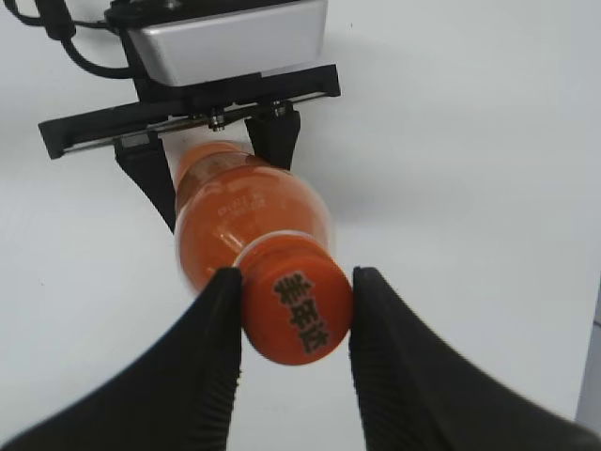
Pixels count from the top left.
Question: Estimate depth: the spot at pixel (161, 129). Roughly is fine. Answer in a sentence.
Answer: The depth is 24cm.

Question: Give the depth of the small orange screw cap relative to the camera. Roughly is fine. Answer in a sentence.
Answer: I'd estimate 10cm.

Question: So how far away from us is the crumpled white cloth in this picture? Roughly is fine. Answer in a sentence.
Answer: There isn't a crumpled white cloth in this view.

